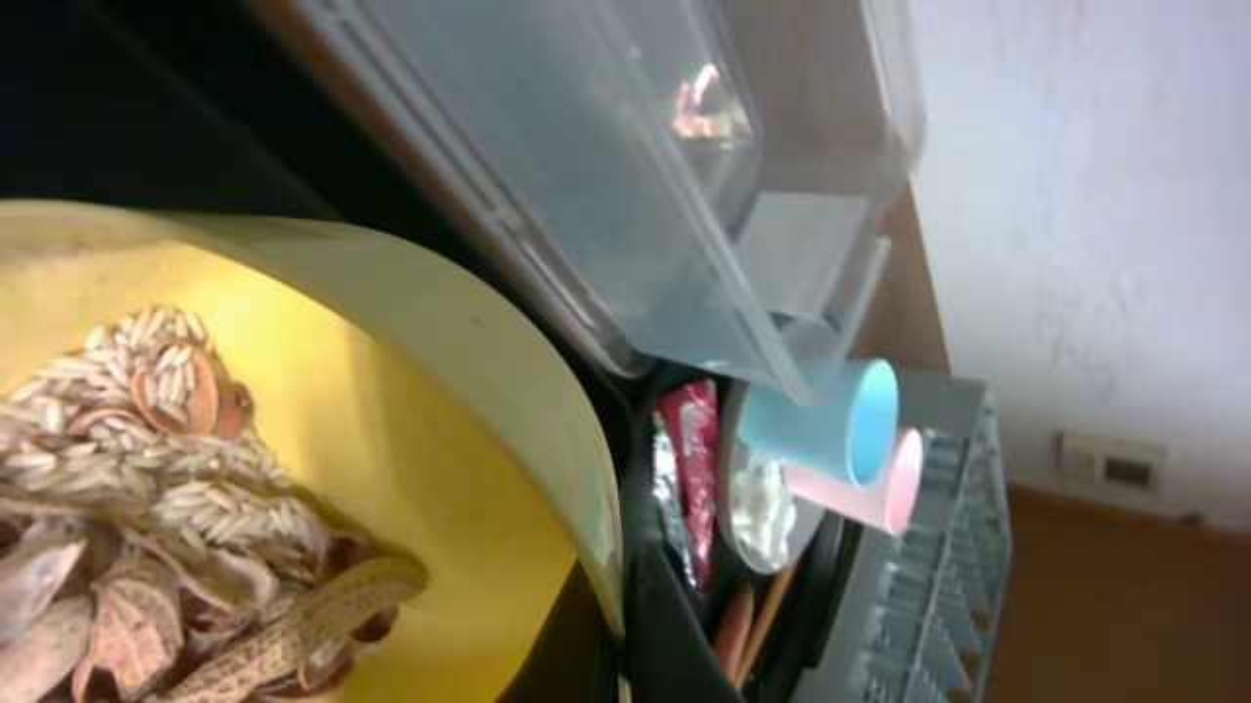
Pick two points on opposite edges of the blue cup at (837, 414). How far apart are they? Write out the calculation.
Real size: about 10.0 cm
Edge pixels: (746, 392), (896, 429)
Size in pixels = sqrt((896 - 746)^2 + (429 - 392)^2) = 154 px
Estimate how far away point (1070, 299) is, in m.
0.715
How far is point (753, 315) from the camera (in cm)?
22.8
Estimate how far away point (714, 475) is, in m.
0.405
